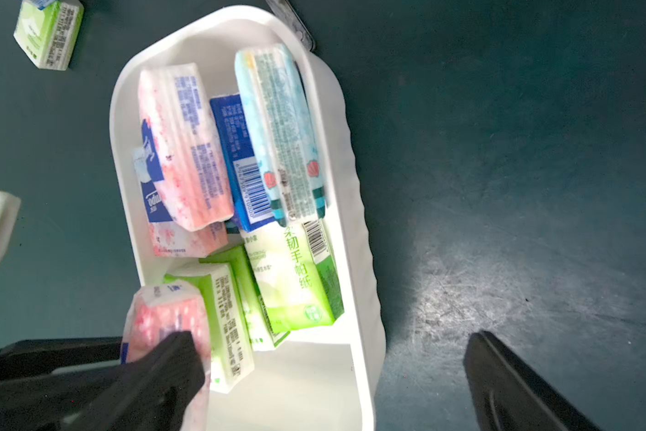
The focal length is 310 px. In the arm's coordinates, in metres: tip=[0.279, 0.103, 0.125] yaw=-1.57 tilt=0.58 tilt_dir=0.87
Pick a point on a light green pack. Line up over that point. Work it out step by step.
Light green pack: at (266, 339)
Where the gripper would land: (411, 245)
Gap right in the image ≈ -0.095 m
Gap up in the image ≈ -0.071 m
Image right, in the arm's axes = (cos(yaw), sin(yaw)) = (cos(-1.57), sin(-1.57)) = (0.001, -1.000)
Image up, in the arm's axes = (-sin(yaw), cos(yaw)) = (1.000, 0.001)
Move = gap right × image right + gap up × image up = -0.095 × (0.001, -1.000) + (-0.071) × (1.000, 0.001) = (-0.071, 0.095) m
Goal = tip + move = (0.279, 0.103) + (-0.071, 0.095) = (0.208, 0.198) m
Length of the move = √((-0.071)² + 0.095²) = 0.119 m
Lined up before moving (within 0.02 m)? 0.119 ≥ 0.02, so no
